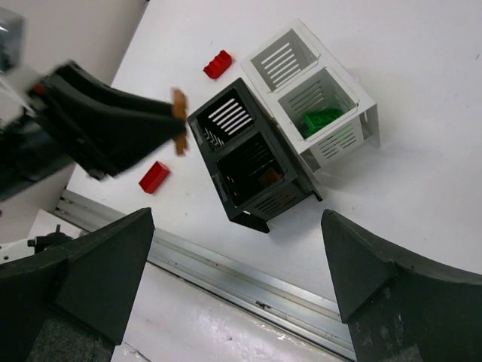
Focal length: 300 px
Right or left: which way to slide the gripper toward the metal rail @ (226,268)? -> left
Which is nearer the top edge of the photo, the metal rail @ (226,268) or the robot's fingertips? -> the robot's fingertips
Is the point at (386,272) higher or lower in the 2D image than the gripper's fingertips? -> lower
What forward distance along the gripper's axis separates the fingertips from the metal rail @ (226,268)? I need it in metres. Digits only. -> 0.128
